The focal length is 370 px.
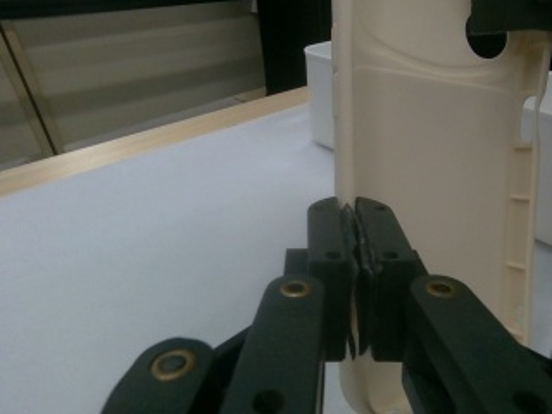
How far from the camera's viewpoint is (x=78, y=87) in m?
1.323

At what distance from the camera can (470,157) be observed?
0.145m

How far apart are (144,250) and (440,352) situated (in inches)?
9.46

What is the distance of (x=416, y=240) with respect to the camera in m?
0.144

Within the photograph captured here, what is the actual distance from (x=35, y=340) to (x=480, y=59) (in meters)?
0.250

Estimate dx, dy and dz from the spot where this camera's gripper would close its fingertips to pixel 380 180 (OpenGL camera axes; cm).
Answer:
(1.8, 1.6, -2.5)

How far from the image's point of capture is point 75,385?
0.187 meters

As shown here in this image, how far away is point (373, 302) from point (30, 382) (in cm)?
19.1

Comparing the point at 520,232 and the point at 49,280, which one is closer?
the point at 520,232

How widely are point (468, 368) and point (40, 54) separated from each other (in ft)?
4.847

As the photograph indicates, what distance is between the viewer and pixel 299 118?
0.447 meters

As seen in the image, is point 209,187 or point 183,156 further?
point 183,156

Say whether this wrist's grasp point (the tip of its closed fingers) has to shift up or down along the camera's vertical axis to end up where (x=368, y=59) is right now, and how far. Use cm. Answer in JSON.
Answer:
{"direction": "up", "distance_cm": 5.4}

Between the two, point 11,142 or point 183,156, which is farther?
point 11,142

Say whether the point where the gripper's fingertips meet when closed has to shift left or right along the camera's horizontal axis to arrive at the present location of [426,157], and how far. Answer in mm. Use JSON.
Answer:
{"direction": "right", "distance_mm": 37}

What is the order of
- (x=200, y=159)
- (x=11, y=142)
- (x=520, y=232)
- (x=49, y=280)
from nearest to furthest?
1. (x=520, y=232)
2. (x=49, y=280)
3. (x=200, y=159)
4. (x=11, y=142)

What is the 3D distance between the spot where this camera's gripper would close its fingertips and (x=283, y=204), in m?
0.195

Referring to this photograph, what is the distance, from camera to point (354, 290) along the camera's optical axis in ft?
0.261

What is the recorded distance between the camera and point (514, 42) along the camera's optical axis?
0.123 m

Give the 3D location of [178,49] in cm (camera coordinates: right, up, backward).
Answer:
(-37.4, 61.3, -148.2)

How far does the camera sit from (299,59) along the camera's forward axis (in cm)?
133.1

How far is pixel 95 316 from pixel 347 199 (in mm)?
182

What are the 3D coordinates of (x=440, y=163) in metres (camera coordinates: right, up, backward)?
(0.065, 0.017, -0.141)

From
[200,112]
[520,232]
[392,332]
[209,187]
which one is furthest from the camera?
[200,112]

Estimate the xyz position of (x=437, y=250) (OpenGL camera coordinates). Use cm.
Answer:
(6.6, -1.8, -14.7)

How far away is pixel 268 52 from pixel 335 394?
4.244 ft

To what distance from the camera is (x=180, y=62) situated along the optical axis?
1508 millimetres
